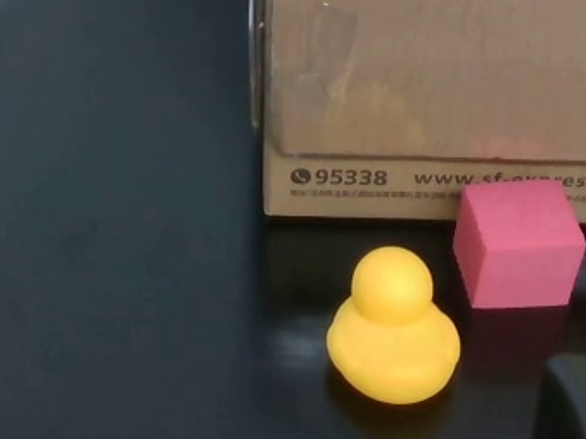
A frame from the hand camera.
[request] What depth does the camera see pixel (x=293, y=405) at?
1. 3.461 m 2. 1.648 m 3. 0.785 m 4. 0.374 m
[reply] 4
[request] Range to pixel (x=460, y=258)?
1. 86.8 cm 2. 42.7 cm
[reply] 2
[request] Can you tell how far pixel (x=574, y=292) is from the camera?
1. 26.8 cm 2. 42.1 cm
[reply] 2
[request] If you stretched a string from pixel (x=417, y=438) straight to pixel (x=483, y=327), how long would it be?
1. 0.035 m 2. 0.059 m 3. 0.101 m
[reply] 2
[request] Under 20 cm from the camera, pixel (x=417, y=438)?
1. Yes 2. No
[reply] 2
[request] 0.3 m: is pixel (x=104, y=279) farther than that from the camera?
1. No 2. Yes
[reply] 2
